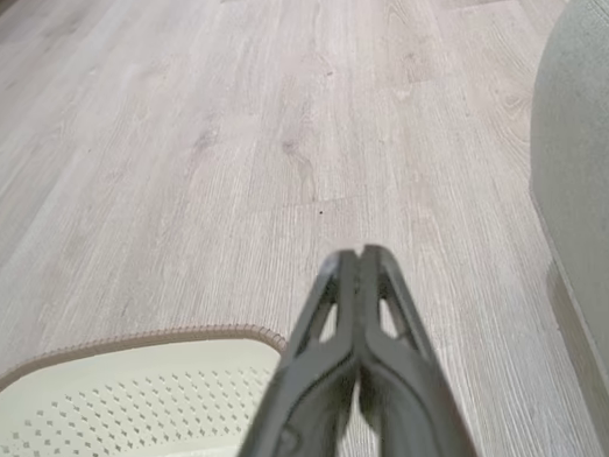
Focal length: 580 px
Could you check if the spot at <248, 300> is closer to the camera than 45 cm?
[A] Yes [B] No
B
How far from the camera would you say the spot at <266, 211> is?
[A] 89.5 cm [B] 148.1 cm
A
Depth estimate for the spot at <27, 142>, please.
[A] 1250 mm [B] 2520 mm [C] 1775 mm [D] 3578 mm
A
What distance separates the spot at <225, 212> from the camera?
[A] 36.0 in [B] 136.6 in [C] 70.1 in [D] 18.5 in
A
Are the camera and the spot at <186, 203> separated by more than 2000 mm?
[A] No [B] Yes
A
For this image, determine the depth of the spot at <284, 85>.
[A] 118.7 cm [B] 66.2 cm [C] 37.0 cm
A
